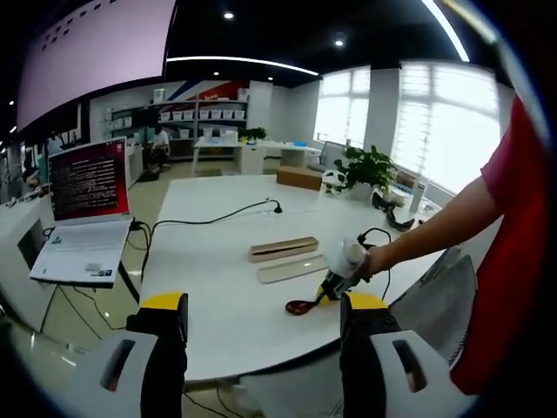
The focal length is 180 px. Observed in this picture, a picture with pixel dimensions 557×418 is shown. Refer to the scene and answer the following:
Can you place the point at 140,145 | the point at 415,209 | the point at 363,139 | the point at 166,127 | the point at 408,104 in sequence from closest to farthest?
the point at 415,209
the point at 408,104
the point at 363,139
the point at 140,145
the point at 166,127

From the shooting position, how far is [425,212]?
1091 millimetres

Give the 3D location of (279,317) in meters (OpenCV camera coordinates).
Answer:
(0.019, 0.243, 0.370)

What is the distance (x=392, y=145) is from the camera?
2397mm

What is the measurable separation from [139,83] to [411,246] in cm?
734.9

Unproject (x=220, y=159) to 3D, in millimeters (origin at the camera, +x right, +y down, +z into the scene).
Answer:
(-1517, -1521, 5216)

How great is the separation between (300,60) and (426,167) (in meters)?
4.229

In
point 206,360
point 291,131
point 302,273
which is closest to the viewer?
point 206,360

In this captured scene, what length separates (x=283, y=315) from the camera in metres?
0.377

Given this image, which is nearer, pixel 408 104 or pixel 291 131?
pixel 408 104

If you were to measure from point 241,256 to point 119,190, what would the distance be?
1.422 ft

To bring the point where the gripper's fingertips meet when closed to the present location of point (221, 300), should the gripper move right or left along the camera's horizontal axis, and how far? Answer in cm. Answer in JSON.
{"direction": "left", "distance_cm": 11.8}

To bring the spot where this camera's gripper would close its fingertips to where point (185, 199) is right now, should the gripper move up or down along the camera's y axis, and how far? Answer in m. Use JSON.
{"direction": "up", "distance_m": 0.107}

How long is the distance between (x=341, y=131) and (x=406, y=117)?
176.1 cm

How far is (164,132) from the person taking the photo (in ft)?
12.773

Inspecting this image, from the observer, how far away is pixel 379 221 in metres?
0.869

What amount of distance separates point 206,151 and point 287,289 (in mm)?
5497

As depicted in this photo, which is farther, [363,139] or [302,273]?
[363,139]

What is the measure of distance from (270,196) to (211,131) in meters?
5.125

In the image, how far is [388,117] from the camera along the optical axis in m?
2.356

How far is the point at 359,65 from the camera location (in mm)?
2677

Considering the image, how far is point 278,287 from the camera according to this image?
0.454 metres

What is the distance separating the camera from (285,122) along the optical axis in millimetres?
6047

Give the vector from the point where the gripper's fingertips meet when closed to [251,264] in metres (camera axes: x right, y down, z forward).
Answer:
(-0.058, 0.107, 0.402)

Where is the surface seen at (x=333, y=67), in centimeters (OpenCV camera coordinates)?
(156.1, -358.6, 338.2)

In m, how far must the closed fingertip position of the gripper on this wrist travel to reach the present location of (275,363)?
0.282

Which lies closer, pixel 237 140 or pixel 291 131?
pixel 237 140
